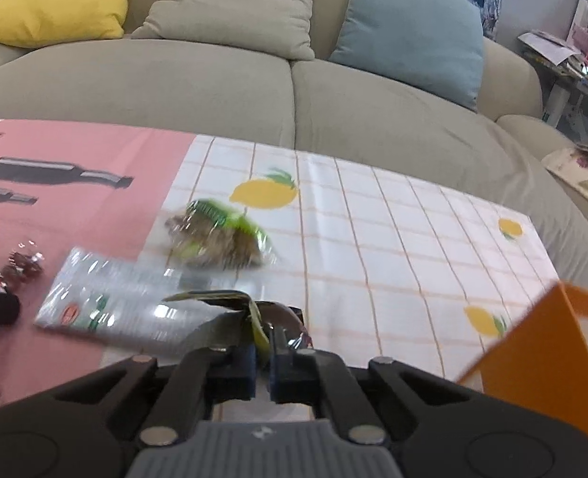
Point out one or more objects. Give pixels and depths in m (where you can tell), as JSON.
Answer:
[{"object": "orange box", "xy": [554, 380], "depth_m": 0.112}, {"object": "dark foil snack packet", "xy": [255, 318]}, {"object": "silvery packet", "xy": [118, 304], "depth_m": 0.198}, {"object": "beige sofa", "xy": [222, 86], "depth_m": 0.540}]

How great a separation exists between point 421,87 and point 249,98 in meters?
0.594

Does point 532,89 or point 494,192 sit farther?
point 532,89

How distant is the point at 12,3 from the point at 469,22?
1326mm

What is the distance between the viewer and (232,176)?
0.345 meters

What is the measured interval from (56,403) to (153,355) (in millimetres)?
139

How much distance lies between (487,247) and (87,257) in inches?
15.64

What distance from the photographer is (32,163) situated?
0.291 m

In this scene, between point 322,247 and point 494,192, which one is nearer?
point 322,247

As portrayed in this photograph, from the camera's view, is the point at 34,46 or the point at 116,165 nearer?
the point at 116,165

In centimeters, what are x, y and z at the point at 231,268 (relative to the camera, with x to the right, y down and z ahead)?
(-4.4, 2.1, 24.8)

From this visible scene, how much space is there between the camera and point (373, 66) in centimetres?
87.9

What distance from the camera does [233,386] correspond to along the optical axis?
8.8 centimetres

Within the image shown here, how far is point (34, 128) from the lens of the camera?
0.346 m

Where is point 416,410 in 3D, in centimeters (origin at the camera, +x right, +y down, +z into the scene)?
(2.5, 3.4, 6.2)

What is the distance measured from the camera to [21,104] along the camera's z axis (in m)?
0.394

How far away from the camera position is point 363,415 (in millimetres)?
62

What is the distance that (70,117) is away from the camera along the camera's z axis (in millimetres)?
390
